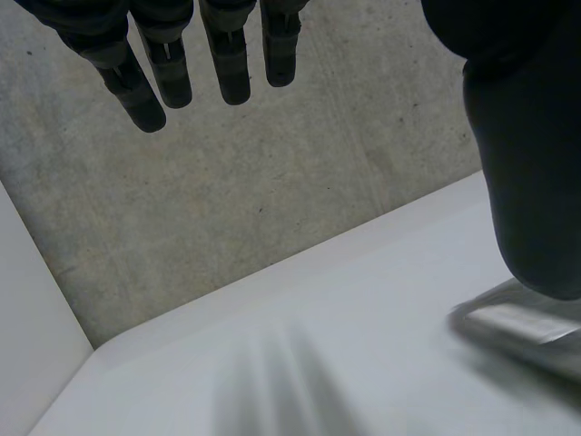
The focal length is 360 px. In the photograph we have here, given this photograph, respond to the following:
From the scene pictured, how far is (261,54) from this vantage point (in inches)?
23.83

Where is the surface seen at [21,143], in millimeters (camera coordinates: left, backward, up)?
(428, -560, 122)

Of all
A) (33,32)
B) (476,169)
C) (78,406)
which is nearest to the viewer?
(78,406)

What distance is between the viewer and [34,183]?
0.570 m

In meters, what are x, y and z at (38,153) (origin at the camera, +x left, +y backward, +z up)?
(0.405, -0.566, 0.108)

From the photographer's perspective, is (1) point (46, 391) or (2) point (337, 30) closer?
(1) point (46, 391)

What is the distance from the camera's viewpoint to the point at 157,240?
0.612 meters

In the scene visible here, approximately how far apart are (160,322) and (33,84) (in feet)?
1.403

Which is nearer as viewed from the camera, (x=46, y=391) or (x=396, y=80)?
(x=46, y=391)

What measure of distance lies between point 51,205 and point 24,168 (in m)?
0.070

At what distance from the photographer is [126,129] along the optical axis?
0.584 m

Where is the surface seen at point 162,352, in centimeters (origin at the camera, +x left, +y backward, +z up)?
(17.2, -47.5, -17.7)

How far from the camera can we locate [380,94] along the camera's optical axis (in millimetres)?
652

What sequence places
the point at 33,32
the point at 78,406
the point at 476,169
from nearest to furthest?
the point at 78,406
the point at 33,32
the point at 476,169

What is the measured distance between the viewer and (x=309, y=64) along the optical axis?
0.623m

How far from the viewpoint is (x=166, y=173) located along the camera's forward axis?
60.2 centimetres

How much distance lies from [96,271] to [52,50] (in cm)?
35.8

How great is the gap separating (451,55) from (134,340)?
75.2 centimetres

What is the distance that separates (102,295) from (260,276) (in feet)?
0.897

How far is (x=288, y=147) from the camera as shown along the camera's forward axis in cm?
63.3

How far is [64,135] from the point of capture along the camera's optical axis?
0.569 meters

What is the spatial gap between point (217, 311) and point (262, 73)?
0.401m

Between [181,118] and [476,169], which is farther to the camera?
[476,169]
